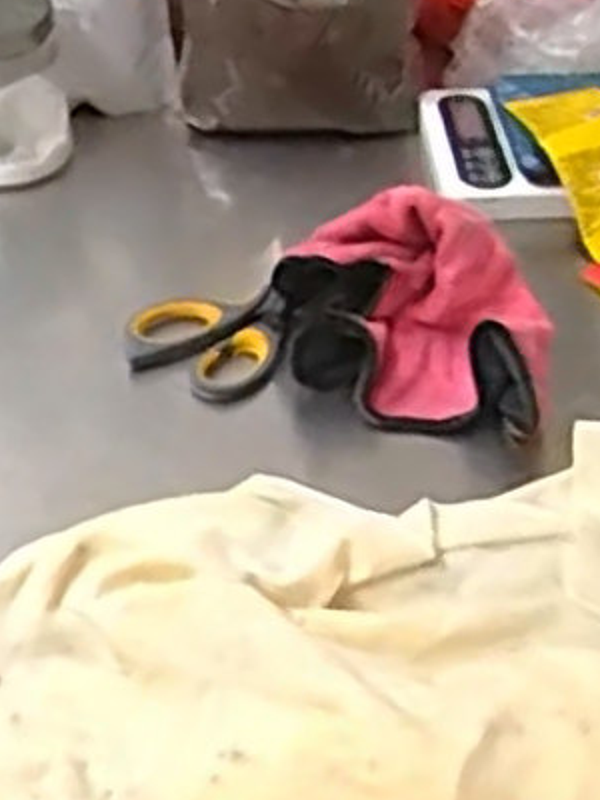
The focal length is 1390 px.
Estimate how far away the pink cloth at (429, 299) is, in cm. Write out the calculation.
Edges: (289, 336), (551, 334)
Physical size ≈ 13.8 cm
Size in pixels = √((551 - 289)² + (336 - 334)²) = 262 px
Depth = focal length × physical size / size in pixels = 1390 × 13.8 / 262 = 73.2 cm
